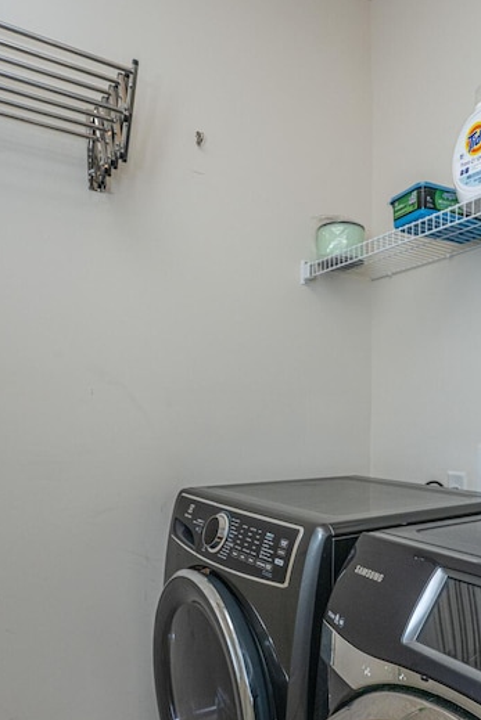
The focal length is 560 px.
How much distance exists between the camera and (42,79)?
172 centimetres

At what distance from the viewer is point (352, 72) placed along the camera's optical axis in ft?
7.38

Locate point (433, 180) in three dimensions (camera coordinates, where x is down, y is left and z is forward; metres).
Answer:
(-0.56, -0.64, 1.90)

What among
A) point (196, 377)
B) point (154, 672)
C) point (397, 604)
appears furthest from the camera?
point (196, 377)

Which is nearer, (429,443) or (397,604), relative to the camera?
(397,604)

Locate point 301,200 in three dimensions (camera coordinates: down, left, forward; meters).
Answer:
(-0.52, -0.23, 2.06)

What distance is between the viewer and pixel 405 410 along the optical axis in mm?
1934

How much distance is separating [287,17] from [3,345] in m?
1.45

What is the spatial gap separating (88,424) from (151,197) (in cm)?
69

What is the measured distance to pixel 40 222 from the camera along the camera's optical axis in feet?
5.42

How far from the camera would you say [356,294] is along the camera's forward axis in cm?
213

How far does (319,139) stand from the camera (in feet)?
7.00

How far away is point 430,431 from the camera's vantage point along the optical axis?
1.81m

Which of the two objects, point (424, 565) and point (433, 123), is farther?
point (433, 123)

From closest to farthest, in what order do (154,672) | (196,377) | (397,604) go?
(397,604)
(154,672)
(196,377)

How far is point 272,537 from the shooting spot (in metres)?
1.05

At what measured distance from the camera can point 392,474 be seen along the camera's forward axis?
193 cm

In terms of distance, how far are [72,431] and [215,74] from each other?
118cm

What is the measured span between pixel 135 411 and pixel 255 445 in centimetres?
41

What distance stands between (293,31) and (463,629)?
6.78 ft

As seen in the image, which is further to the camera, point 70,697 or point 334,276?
point 334,276

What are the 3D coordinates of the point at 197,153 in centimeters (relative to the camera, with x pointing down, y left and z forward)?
(-60, 11, 190)

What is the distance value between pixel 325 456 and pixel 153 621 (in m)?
0.81
